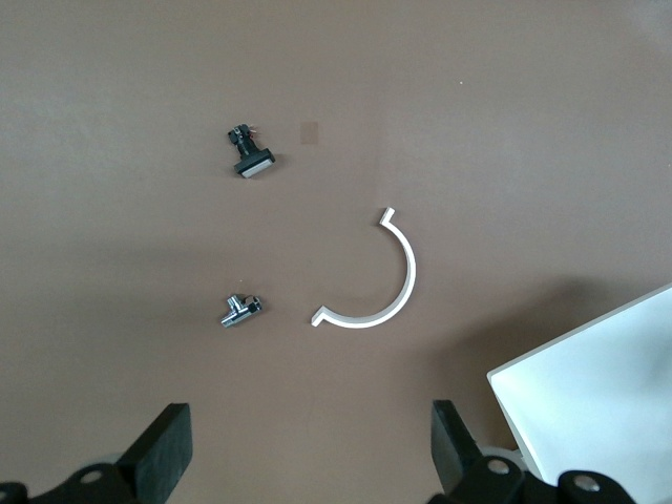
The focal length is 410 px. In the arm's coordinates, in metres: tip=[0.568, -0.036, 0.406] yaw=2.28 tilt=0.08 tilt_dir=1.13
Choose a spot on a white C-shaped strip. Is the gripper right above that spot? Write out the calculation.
White C-shaped strip: pixel (353, 322)
Where the gripper would land: (322, 255)
Error right in the picture ≈ 0.041 m
Error up in the picture ≈ -0.095 m
Picture right, in the arm's axes = (cos(yaw), sin(yaw)) = (cos(2.28), sin(2.28)) = (-0.651, 0.759)
Picture up, in the arm's axes = (-sin(yaw), cos(yaw)) = (-0.759, -0.651)
Move = error right × picture right + error up × picture up = 0.041 × (-0.651, 0.759) + (-0.095) × (-0.759, -0.651) = (0.045, 0.093) m
New position = tip + move = (0.568, -0.036) + (0.045, 0.093) = (0.613, 0.057) m
Distance to move = √(0.045² + 0.093²) = 0.103 m
Lined up (within 0.02 m)? 0.103 ≥ 0.02, so no
